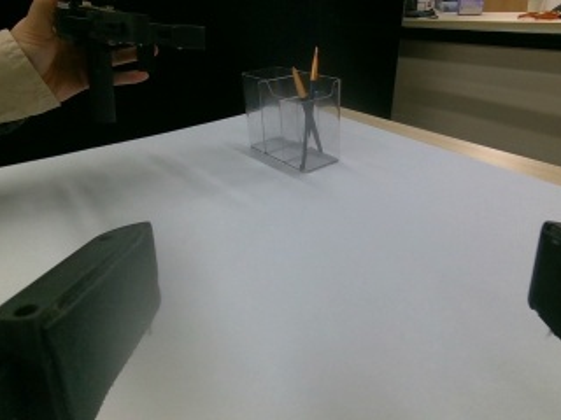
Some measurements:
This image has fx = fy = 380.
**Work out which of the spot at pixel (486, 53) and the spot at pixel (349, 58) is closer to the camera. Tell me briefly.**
Closer: the spot at pixel (349, 58)

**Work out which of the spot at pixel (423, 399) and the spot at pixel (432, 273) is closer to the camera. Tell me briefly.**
Closer: the spot at pixel (423, 399)

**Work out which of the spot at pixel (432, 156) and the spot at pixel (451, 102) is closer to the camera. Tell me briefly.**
Closer: the spot at pixel (432, 156)

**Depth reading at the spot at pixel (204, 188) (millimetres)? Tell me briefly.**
About 438 mm from the camera.

